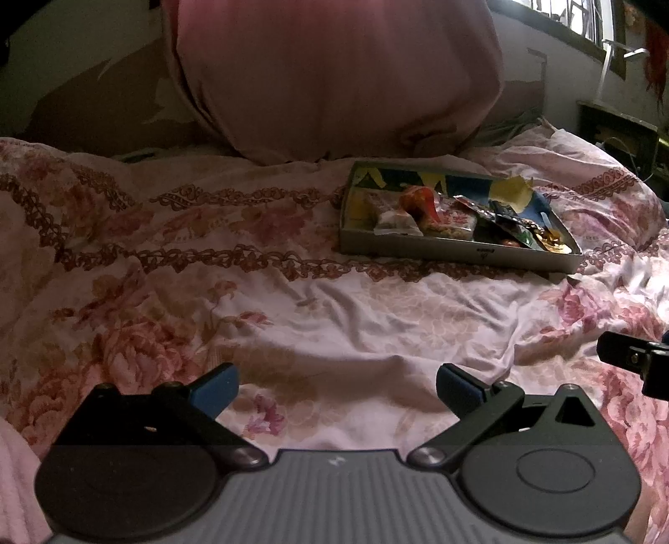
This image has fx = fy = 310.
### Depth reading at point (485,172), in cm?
57.1 centimetres

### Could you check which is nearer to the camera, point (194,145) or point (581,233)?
point (581,233)

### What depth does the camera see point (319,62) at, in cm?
60.9 centimetres

